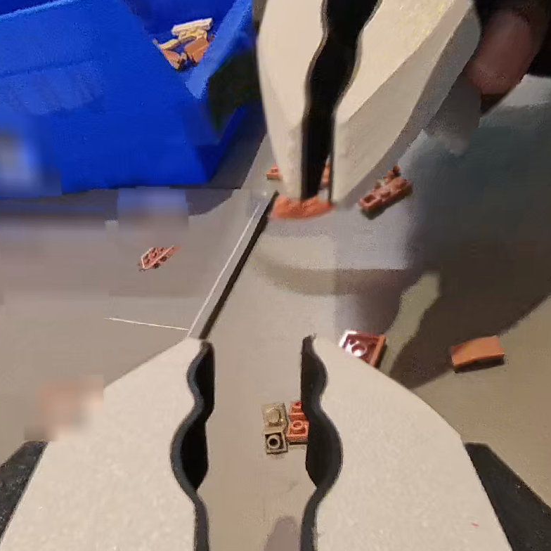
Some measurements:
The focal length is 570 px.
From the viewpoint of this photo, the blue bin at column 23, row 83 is thirty centimetres away.
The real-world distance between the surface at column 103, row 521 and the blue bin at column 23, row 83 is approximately twenty-eight centimetres.
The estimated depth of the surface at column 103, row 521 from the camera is seven centimetres.
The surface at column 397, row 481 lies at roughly eight centimetres from the camera.
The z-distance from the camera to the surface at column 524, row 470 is seventeen centimetres.
